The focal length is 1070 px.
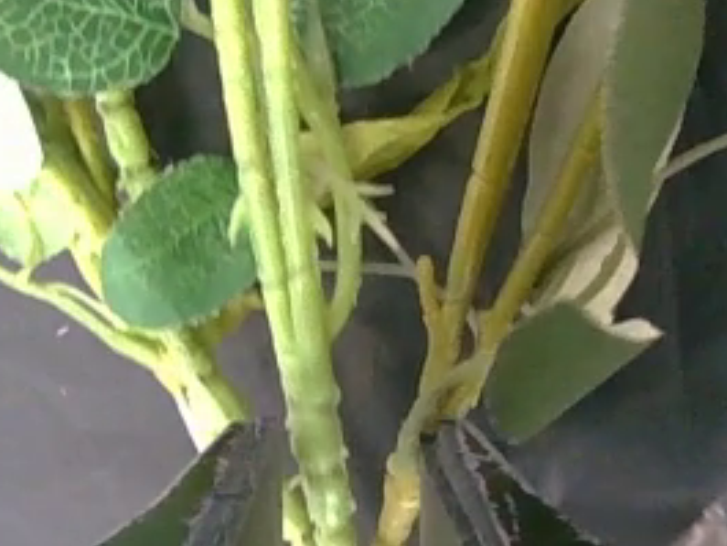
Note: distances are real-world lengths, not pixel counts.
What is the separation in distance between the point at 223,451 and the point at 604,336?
0.157 ft

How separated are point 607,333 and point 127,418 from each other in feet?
0.378

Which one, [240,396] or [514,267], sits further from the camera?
[240,396]

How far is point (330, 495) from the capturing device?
0.466 ft

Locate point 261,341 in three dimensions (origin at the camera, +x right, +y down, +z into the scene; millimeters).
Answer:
(-17, 12, 181)

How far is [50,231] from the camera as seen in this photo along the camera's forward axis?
0.161 metres

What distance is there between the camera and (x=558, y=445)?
158 millimetres

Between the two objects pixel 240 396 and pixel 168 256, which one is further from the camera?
pixel 240 396

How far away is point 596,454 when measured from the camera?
0.509 feet

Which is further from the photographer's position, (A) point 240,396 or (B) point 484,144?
(A) point 240,396

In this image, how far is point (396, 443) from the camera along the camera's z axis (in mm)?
174

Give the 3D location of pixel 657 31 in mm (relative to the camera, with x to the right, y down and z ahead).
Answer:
(30, -25, 110)

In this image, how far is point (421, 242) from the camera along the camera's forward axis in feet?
0.531

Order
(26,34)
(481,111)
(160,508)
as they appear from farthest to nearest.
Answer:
(481,111), (26,34), (160,508)

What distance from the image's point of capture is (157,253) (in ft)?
0.441

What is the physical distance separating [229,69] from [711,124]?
0.060 metres

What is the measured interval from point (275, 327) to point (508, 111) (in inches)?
1.56

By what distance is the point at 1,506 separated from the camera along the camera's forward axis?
0.245 metres

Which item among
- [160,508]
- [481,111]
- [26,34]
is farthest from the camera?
[481,111]

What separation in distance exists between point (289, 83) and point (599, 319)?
0.158ft

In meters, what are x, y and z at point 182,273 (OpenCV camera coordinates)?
(-0.023, 0.000, 0.135)

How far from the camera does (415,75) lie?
0.500 ft

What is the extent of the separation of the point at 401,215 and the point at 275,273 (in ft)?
0.115
